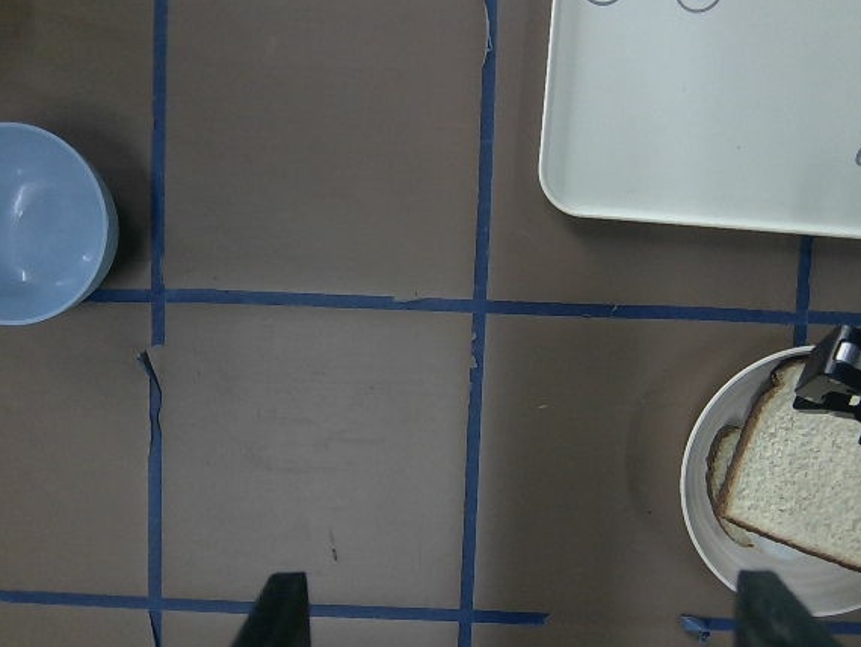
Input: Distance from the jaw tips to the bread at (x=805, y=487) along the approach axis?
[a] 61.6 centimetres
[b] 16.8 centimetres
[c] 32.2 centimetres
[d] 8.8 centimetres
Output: [c] 32.2 centimetres
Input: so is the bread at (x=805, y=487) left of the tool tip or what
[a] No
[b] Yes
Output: [a] No
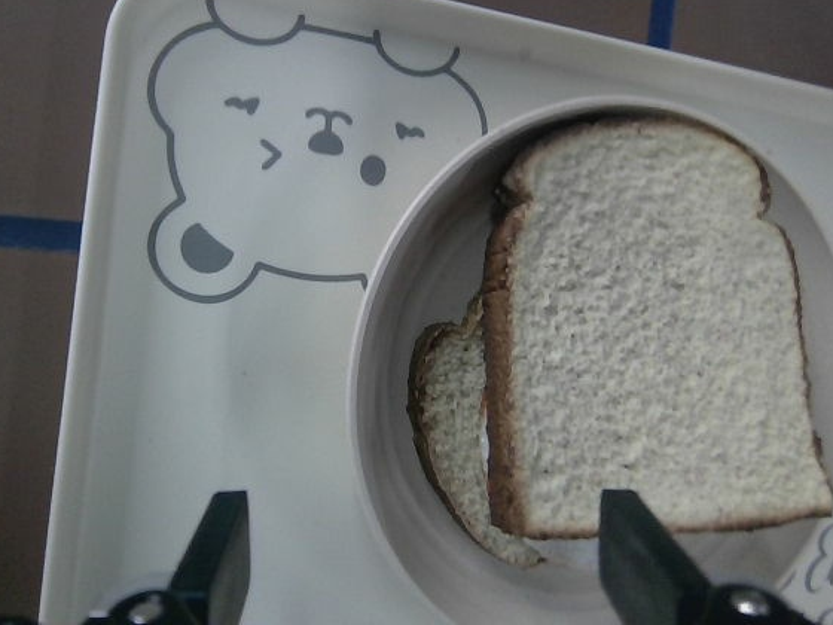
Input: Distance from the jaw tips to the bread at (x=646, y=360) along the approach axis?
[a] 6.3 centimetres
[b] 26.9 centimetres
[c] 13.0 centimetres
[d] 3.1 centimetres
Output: [a] 6.3 centimetres
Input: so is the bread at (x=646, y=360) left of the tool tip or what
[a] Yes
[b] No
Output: [b] No
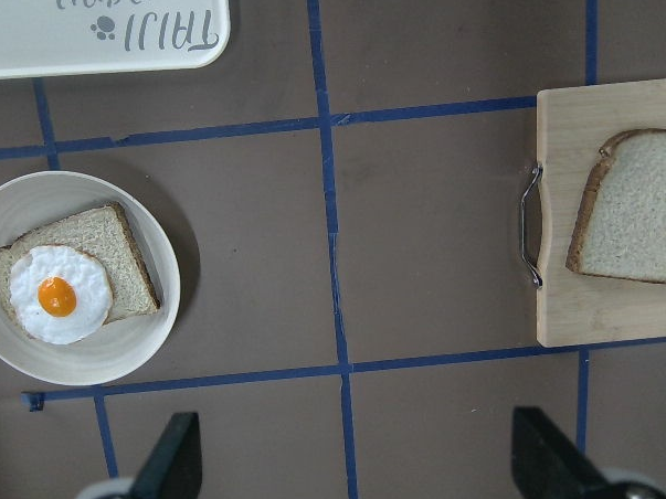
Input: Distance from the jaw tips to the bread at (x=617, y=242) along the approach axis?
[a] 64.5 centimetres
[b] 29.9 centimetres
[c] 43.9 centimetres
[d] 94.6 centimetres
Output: [b] 29.9 centimetres
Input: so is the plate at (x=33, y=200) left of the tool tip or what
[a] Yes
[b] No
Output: [a] Yes
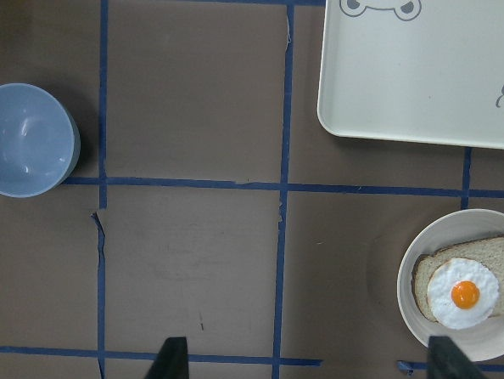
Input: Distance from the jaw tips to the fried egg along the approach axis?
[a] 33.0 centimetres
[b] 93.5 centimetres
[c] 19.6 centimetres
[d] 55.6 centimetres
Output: [a] 33.0 centimetres
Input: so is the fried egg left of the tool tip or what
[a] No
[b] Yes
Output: [a] No
